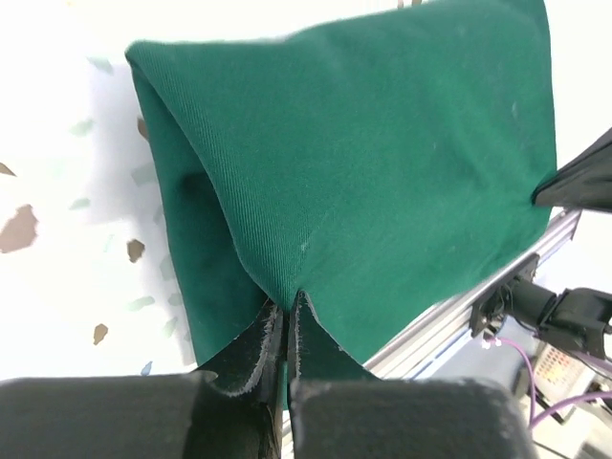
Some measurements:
Is the camera closer to pixel <372, 149> than to pixel <141, 32>? no
Is the camera closer to pixel <63, 55> than to pixel <120, 205>? yes
Is the camera closer to pixel <528, 280> than to pixel <131, 83>? no
How far does pixel <331, 252> lie from the point of view of this shot? In millimeters, please. Number only. 182
